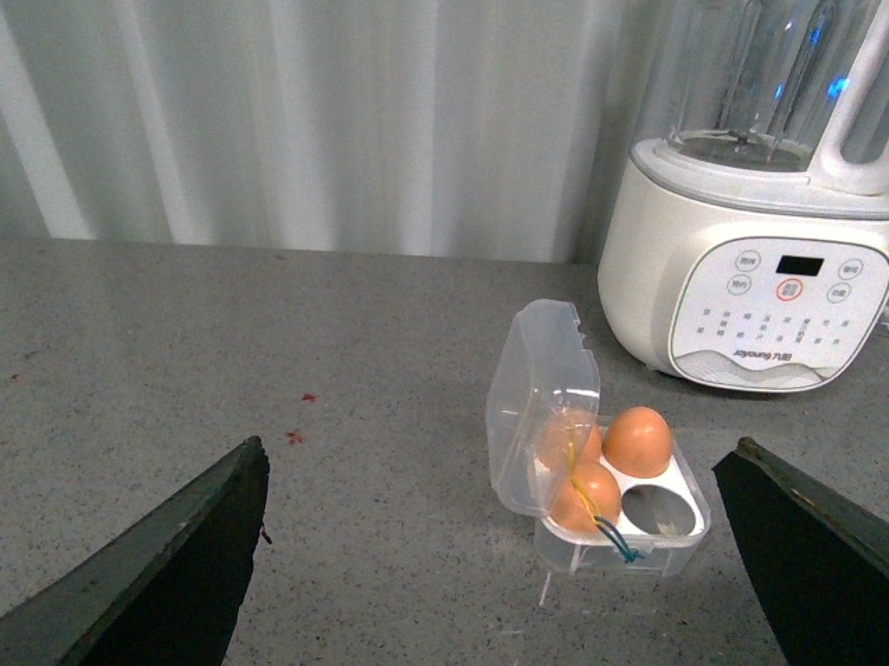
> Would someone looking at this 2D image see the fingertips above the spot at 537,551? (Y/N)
Y
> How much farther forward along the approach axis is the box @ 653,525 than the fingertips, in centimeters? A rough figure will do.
13 cm
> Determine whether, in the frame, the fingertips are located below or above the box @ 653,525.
above
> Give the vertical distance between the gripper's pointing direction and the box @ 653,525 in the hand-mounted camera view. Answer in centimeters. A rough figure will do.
17 cm down
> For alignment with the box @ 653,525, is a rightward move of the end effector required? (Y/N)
Y
